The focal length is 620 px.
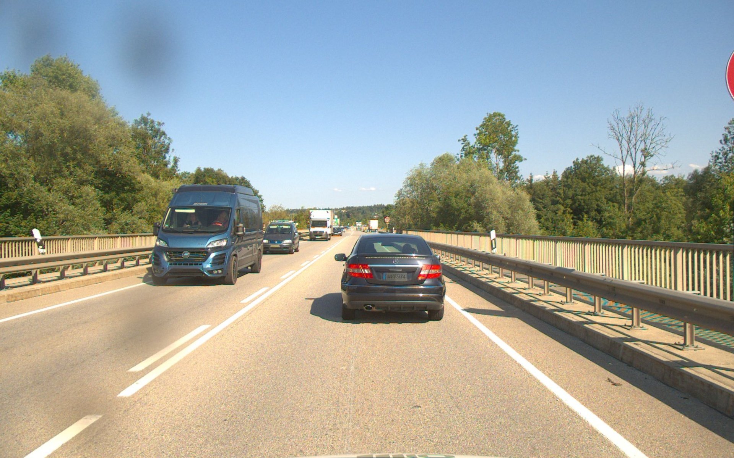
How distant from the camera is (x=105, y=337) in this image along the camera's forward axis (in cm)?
846

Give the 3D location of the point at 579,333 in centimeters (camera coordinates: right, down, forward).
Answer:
(291, 145, 869)

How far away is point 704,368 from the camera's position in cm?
590

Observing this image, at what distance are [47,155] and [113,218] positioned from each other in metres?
6.12

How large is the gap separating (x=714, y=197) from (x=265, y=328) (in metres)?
28.7

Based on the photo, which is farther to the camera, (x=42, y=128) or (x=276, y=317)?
(x=42, y=128)

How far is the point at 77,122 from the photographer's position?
41.9 m

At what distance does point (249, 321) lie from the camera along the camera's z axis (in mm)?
10017

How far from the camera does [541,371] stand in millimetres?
6555

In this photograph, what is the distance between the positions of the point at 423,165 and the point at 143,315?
59.9 m

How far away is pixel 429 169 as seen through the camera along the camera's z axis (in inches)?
2686

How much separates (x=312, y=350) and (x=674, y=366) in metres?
4.05

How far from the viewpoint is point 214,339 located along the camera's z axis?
326 inches

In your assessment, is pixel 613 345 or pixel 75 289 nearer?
pixel 613 345

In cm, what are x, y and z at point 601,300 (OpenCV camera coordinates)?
(353, 112, 955)

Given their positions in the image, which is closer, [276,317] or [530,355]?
[530,355]

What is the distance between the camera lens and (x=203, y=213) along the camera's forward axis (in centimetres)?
1936

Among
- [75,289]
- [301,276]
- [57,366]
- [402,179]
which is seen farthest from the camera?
[402,179]

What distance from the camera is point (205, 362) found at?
7.01 metres

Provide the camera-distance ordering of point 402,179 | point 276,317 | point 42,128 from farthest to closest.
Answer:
point 402,179
point 42,128
point 276,317

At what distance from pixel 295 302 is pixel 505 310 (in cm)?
422

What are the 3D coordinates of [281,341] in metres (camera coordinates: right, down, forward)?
(-1.21, 1.47, 8.19)

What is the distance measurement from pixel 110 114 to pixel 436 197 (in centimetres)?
2949
